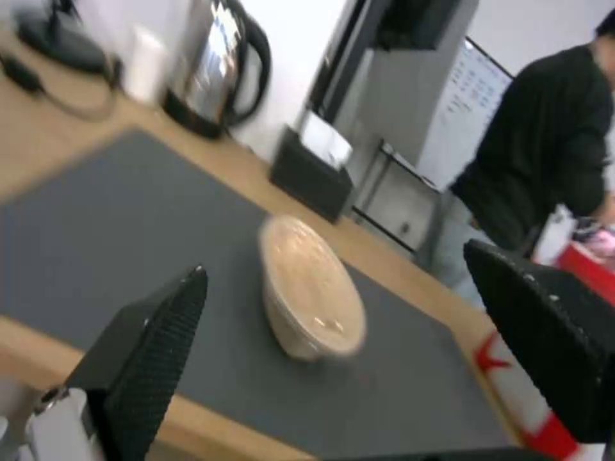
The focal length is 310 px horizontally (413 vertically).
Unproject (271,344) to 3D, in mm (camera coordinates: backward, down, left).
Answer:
(-377, 100, 43)

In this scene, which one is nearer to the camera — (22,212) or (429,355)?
(22,212)

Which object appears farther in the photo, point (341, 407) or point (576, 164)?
point (576, 164)

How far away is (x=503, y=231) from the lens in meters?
1.15

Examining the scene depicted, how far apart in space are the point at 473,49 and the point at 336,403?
2525 millimetres

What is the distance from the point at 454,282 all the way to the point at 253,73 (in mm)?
975

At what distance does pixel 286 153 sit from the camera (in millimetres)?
736

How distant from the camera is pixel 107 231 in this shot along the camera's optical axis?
35.0cm

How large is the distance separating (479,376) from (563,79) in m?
0.88

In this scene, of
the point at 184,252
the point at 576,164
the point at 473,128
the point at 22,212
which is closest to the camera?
the point at 22,212

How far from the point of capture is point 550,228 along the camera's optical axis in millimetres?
1239

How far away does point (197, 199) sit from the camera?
20.08 inches

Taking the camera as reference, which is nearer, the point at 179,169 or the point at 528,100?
the point at 179,169

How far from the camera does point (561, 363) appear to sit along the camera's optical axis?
0.08m

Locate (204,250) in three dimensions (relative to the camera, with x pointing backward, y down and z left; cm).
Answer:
(-42.9, 1.7, 14.1)

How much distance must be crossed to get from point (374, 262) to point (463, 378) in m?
0.28

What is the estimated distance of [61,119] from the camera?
17.67 inches

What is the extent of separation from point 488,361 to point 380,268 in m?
0.28

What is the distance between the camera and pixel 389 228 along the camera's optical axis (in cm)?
284.0

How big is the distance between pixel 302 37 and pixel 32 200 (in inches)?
24.64

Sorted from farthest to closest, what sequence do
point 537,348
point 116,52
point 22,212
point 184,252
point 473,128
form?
1. point 473,128
2. point 116,52
3. point 184,252
4. point 22,212
5. point 537,348

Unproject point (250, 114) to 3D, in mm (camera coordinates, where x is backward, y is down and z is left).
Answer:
(-753, -218, 138)

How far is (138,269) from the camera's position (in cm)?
33.7
